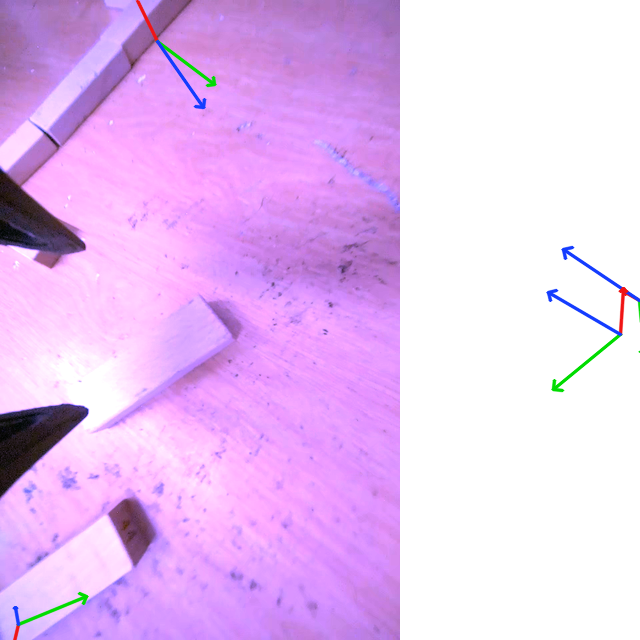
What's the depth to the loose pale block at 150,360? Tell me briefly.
It's 11.7 centimetres away.
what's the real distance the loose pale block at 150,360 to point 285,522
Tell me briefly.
About 9.3 centimetres.
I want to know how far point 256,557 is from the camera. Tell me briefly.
The camera is 9.9 centimetres from point 256,557.
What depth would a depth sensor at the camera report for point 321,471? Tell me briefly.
10.0 centimetres, roughly.
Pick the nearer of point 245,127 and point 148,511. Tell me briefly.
It's point 148,511.
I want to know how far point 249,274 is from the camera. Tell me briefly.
Maybe 12.8 centimetres.
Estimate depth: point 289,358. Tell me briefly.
Depth: 11.3 centimetres.
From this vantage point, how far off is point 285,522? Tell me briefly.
Roughly 10.0 centimetres from the viewpoint.
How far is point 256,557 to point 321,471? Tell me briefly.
About 4.7 centimetres apart.
